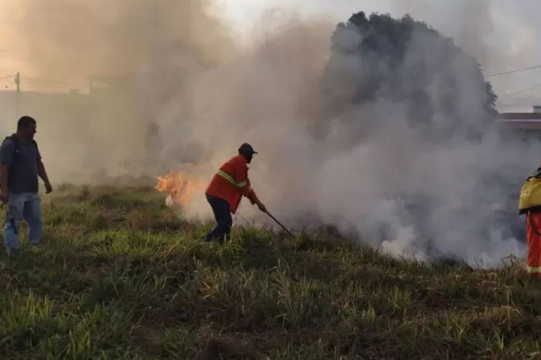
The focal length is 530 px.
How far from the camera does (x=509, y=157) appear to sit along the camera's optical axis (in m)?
11.4

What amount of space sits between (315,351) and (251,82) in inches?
359

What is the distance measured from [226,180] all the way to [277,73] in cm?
576

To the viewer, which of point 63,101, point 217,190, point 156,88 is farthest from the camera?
point 63,101

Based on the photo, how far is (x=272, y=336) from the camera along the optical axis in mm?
4128

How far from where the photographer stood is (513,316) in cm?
418

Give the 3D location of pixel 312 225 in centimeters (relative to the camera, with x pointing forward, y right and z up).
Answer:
(904, 72, -77)

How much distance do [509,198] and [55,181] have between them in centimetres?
1490

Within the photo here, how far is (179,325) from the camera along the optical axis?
430cm

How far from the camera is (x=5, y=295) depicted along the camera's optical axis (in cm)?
455

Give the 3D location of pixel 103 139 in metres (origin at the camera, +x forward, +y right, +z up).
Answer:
(21.72, -6.84, 1.65)

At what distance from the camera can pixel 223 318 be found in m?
4.46

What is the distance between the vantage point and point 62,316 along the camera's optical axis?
4.06m

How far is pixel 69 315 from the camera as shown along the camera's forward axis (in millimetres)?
4154

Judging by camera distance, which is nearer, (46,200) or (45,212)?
(45,212)

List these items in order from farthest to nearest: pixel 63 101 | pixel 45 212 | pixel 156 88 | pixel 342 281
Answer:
pixel 63 101 → pixel 156 88 → pixel 45 212 → pixel 342 281

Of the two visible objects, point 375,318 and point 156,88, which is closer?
point 375,318

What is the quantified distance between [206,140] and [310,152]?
2718mm

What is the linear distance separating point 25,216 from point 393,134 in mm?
7650

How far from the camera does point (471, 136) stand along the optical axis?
38.8 ft

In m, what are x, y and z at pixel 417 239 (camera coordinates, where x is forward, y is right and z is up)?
(8.00, 2.24, -0.90)

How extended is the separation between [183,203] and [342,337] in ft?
25.1

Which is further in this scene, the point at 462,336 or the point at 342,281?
the point at 342,281
